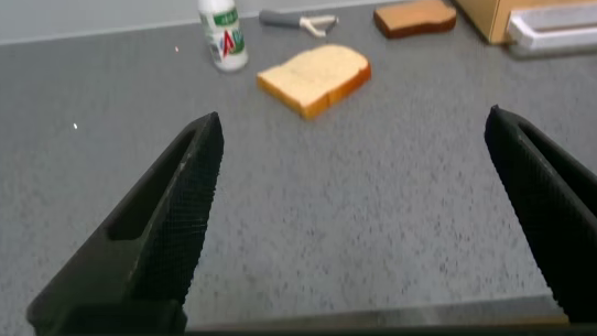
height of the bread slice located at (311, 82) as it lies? 0.8 in
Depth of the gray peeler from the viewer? 23.7 in
